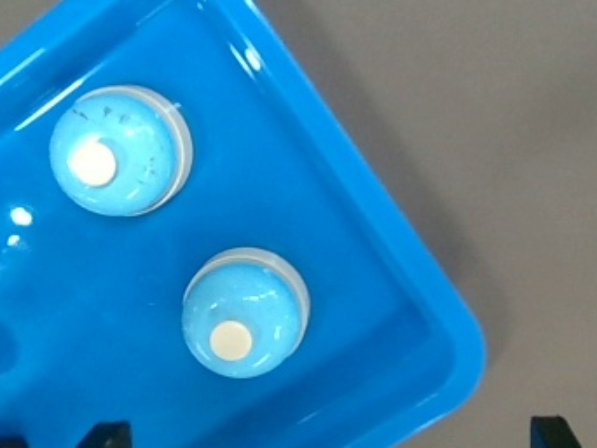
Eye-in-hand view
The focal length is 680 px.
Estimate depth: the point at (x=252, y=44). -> 29.9 centimeters.
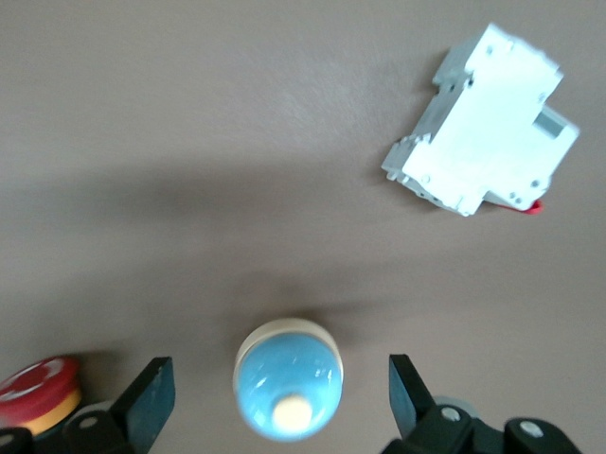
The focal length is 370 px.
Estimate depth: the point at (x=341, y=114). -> 19.3 centimeters.
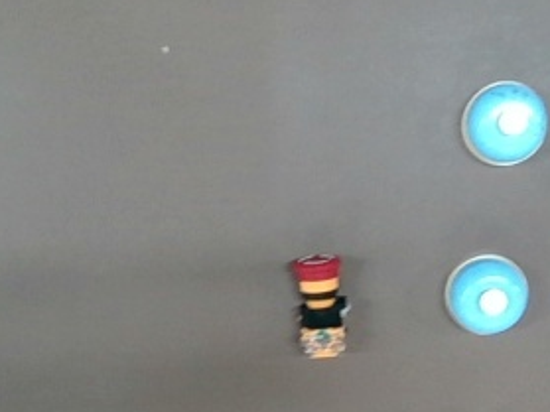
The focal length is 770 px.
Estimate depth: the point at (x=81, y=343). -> 63.7 centimeters.
